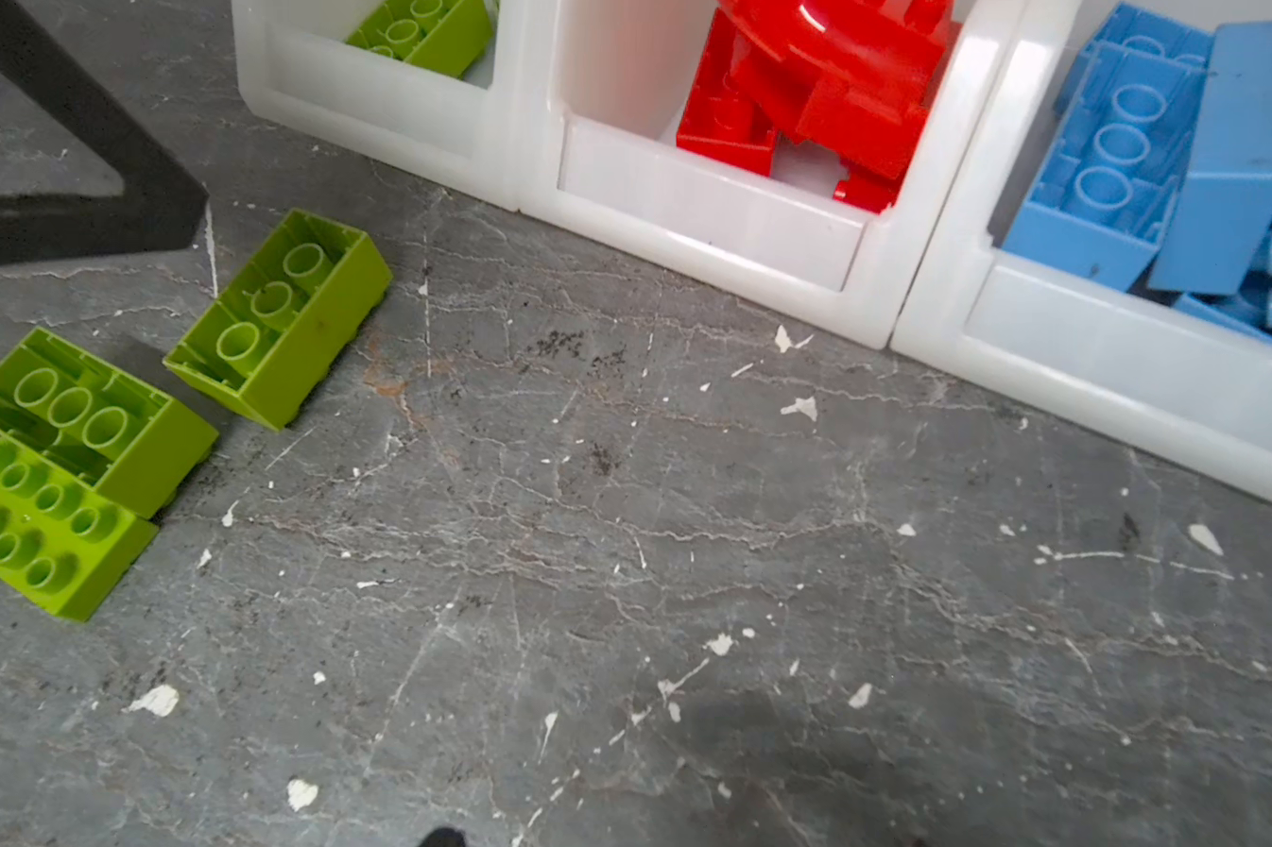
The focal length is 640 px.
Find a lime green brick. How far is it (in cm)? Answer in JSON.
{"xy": [106, 429], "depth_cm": 19.2}
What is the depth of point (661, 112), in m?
0.230
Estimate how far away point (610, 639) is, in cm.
17.2
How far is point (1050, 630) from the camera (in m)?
0.164
